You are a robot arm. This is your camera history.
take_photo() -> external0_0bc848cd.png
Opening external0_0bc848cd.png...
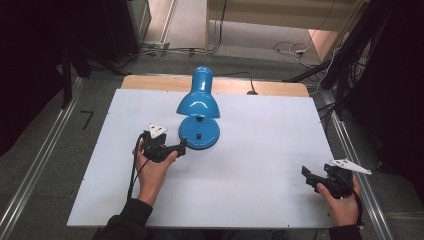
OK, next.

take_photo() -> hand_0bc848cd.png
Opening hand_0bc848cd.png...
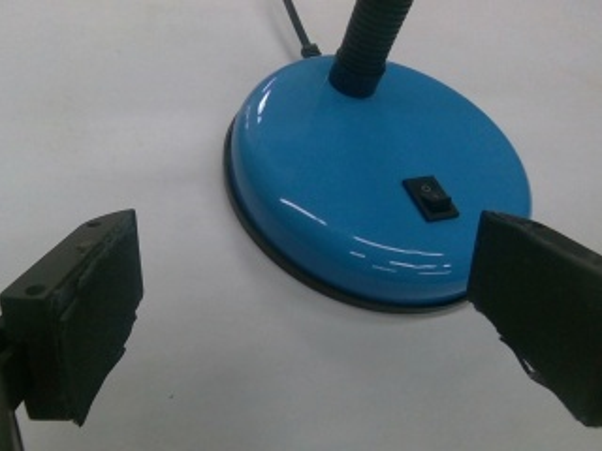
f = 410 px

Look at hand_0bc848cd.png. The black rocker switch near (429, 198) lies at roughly 167 mm from the camera.
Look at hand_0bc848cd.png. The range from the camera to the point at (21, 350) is 61 mm.
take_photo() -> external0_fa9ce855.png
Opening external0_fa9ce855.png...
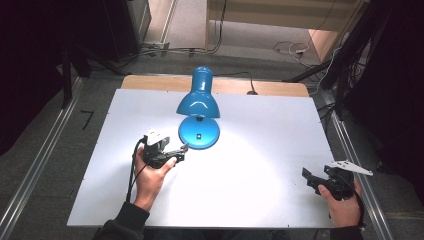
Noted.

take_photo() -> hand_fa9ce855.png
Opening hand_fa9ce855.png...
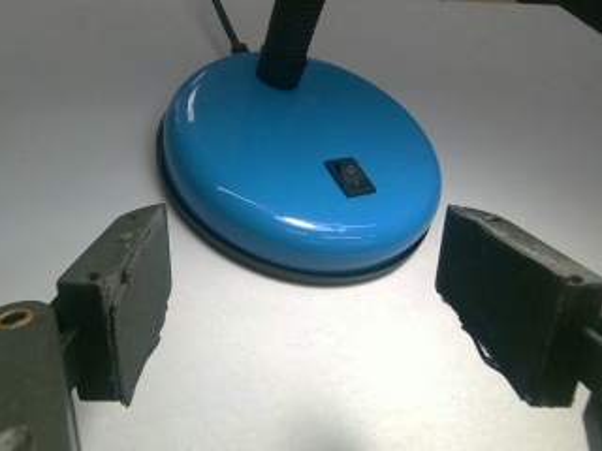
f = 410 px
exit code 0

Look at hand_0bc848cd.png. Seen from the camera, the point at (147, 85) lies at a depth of 209 mm.
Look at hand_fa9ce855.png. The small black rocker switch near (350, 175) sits 180 mm from the camera.
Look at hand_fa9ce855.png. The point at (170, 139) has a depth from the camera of 173 mm.
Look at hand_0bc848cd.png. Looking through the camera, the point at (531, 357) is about 86 mm away.
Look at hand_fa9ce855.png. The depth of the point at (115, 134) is 191 mm.
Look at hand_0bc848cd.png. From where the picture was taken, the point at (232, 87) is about 222 mm away.
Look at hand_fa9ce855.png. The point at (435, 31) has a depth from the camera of 368 mm.
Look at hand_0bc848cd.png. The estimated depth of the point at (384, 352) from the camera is 155 mm.
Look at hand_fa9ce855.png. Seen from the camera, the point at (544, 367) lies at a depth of 74 mm.
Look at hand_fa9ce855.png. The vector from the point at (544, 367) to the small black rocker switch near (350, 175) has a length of 117 mm.
